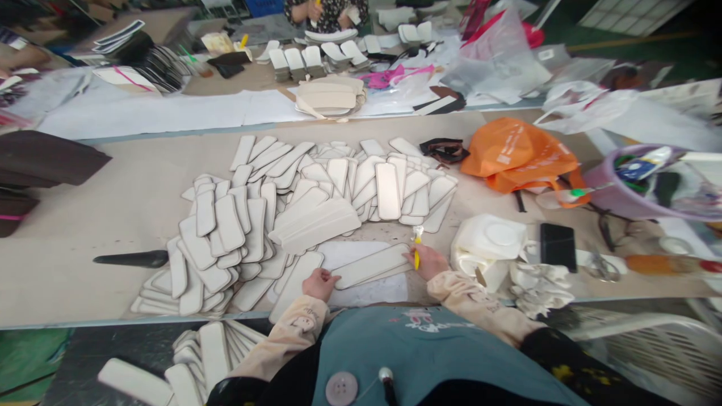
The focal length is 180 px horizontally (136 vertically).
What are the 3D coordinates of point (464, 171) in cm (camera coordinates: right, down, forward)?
(35.8, -14.4, 62.8)

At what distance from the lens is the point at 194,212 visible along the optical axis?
570mm

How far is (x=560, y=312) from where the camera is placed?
2.306ft

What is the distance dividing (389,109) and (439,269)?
2.801 ft

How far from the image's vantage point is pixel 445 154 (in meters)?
0.662

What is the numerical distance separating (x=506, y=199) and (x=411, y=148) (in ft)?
1.304

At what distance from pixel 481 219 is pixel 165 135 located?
52.99 inches

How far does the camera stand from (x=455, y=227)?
21.85 inches

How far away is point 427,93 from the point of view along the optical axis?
848mm

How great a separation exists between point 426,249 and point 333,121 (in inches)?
30.86

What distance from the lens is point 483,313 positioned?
0.966 ft

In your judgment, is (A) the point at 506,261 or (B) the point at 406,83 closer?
(A) the point at 506,261

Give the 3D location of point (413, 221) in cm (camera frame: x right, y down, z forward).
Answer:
(15.6, 7.4, 52.6)

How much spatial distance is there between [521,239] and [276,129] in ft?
3.255

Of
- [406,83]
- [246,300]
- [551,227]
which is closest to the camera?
[246,300]

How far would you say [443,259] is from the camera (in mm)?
436

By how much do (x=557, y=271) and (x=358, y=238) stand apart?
547 millimetres

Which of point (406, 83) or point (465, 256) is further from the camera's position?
point (406, 83)

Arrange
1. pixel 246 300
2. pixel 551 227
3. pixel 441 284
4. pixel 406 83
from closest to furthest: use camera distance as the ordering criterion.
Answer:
pixel 441 284 → pixel 246 300 → pixel 551 227 → pixel 406 83

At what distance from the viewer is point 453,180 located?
2.011 feet

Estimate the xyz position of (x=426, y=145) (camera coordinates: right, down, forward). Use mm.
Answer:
(243, -281, 679)

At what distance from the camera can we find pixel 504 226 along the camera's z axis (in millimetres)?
433

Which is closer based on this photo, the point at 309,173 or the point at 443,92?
the point at 309,173
